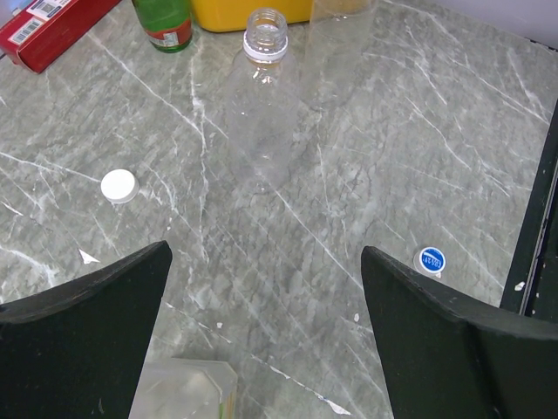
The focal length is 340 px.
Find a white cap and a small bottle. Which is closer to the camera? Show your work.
White cap: at (119, 183), depth: about 39.0 cm
Small bottle: at (262, 83), depth: about 25.2 cm
Depths: 25.2 < 39.0
Closer: small bottle
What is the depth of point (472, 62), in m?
0.504
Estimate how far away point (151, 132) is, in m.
0.431
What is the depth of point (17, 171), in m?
0.402
